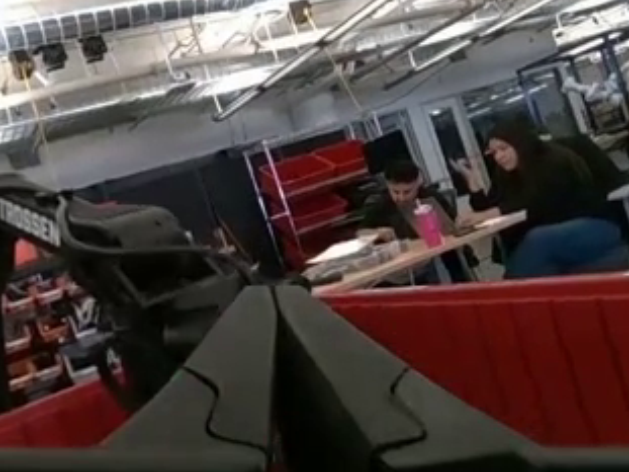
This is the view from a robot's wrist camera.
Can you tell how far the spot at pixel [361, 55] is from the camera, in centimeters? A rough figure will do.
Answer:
about 511 cm
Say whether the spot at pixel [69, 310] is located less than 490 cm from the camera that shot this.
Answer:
yes
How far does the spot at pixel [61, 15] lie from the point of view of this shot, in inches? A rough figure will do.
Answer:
about 135 in
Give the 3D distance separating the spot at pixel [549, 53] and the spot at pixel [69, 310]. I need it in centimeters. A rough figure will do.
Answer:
about 446 cm
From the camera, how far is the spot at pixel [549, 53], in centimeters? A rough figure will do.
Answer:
about 535 cm
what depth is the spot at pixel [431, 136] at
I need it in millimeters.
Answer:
about 5200 mm
